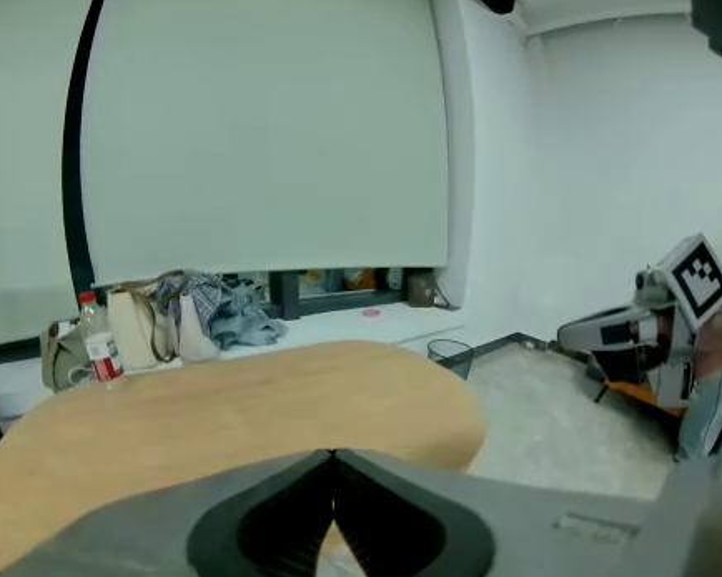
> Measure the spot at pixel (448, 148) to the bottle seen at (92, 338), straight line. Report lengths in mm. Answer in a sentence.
The spot at pixel (448, 148) and the bottle seen at (92, 338) sit about 1675 mm from each other.
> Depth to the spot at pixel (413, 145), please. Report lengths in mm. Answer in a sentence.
Seen from the camera, the spot at pixel (413, 145) lies at a depth of 1193 mm.
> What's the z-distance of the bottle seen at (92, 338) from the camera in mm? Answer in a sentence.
From the viewpoint of this photo, the bottle seen at (92, 338) is 321 mm away.
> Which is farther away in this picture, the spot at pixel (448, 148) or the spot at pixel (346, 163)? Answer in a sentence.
Depth comparison of the spot at pixel (448, 148) and the spot at pixel (346, 163): the farther is the spot at pixel (448, 148).
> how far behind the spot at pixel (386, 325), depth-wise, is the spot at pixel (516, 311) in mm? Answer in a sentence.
The depth gap between the spot at pixel (386, 325) and the farther spot at pixel (516, 311) is 675 mm.
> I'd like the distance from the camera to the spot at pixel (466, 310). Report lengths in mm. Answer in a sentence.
From the viewpoint of this photo, the spot at pixel (466, 310) is 1416 mm away.
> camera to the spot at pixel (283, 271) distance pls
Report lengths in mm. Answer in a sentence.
The picture puts the spot at pixel (283, 271) at a depth of 1024 mm.
